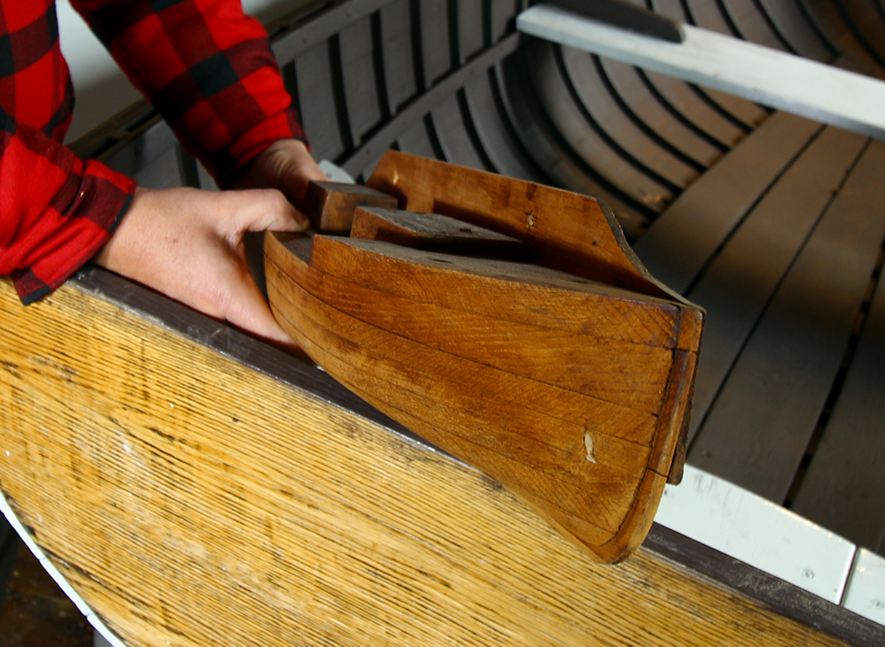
Query: Give me the range from the camera to the wooden half hull model seen at (499, 335). A rough figure will do.
Result: 563 millimeters
Query: Depth to point (545, 553), please. A rough figure will do.
Result: 635 millimeters
Query: From where this photo was taken, how far away is point (500, 507)? A rough figure will do.
Result: 640 millimeters
